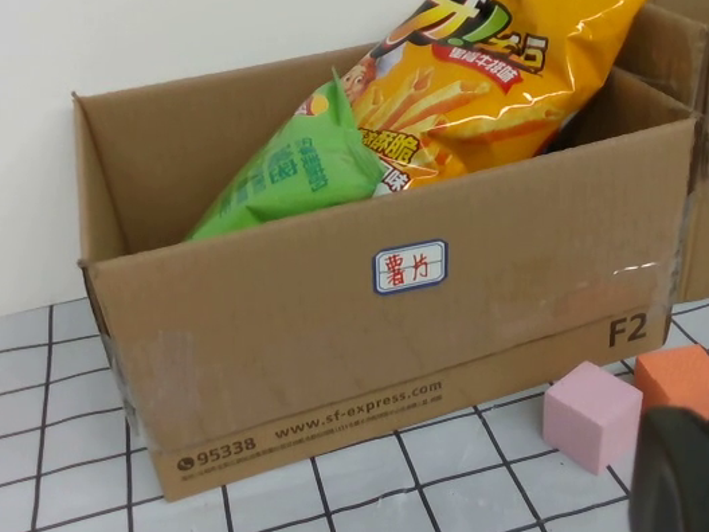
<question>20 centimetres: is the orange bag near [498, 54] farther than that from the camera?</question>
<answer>yes</answer>
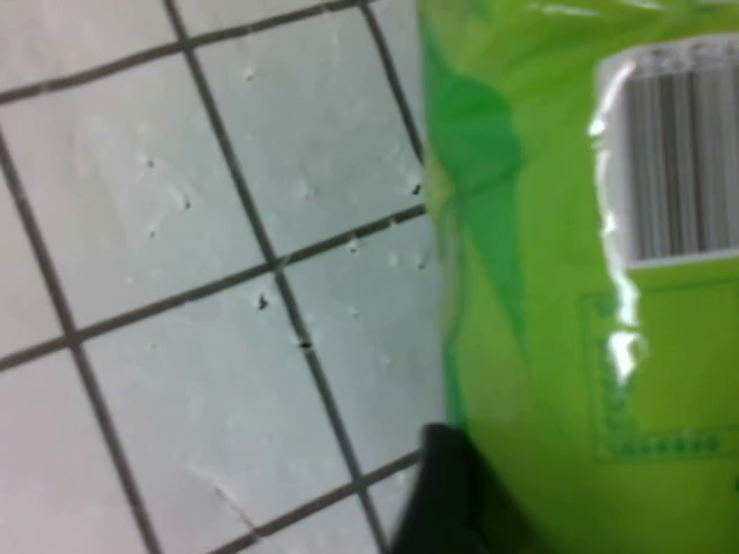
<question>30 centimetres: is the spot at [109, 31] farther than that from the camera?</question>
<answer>no</answer>
